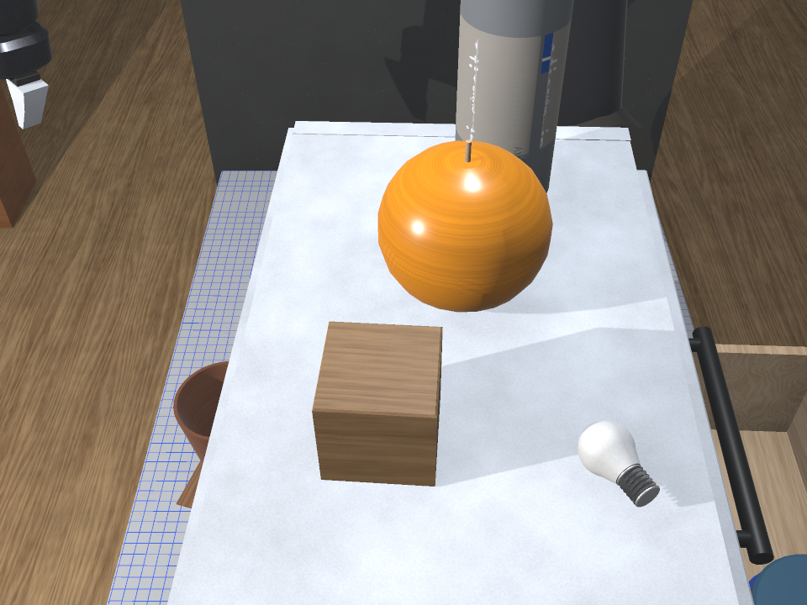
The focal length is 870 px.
[request] How far is the bulb @ (616,460) from where the picture was taken in mm? Roughly is fine.
[reply] 339 mm or so.
[request] in the picture how much farther away the point at (310,216) is than the block @ (379,403)
Report lengths in mm. Roughly is fine.
[reply] by 152 mm
[request] what is distance of the point at (153,216) to the camera
Report lengths in mm. Roughly is fine.
[reply] The point at (153,216) sits about 2132 mm away.
[request] I want the one farther from the camera, the point at (438,477) or the point at (0,407).
[reply] That would be the point at (0,407).
